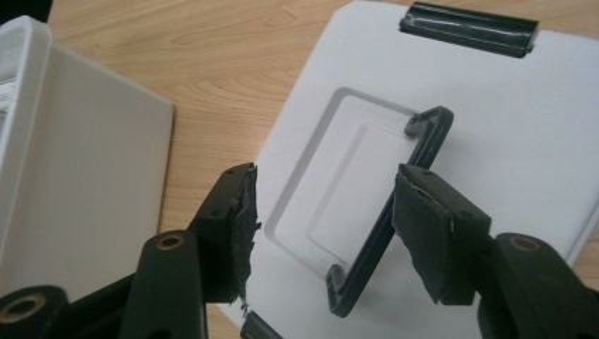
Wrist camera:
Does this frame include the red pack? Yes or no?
No

Depth estimate for the raised handle at pixel <425, 157>, please. Tell me briefly.
Around 127mm.

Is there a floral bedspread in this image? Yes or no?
No

what depth is point <98, 100> at
Tell me briefly.
232mm, roughly.

